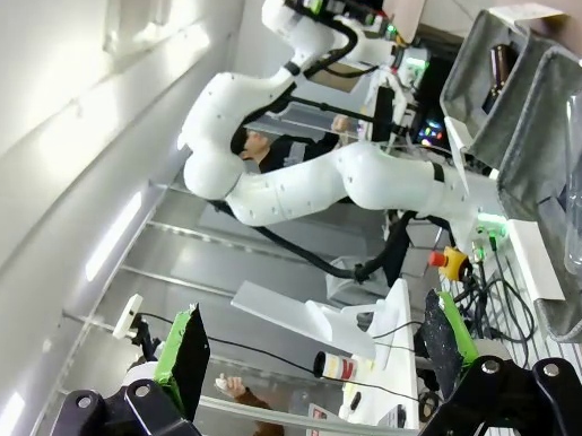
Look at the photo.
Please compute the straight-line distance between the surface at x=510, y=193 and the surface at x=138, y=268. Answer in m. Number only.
3.05
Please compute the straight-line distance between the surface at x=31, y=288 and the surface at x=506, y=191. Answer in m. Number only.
2.58
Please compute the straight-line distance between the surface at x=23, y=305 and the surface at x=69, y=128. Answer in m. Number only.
1.13
